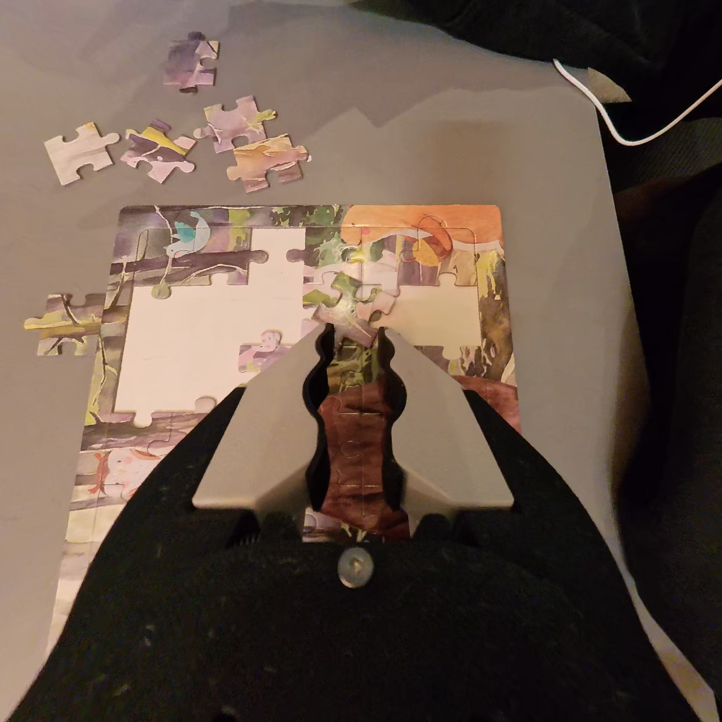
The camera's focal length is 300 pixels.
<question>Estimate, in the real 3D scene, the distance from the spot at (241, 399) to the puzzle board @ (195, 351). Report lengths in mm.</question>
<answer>About 86 mm apart.</answer>
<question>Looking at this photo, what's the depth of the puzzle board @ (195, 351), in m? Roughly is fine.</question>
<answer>Roughly 0.16 m.</answer>
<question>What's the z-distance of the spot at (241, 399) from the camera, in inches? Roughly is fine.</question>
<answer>That's 4 in.</answer>
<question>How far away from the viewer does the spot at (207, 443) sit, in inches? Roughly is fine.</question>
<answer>Approximately 3 in.</answer>
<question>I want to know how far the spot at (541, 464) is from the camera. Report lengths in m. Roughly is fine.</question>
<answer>Maybe 0.07 m.</answer>
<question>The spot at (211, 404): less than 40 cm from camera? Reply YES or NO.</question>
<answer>YES</answer>
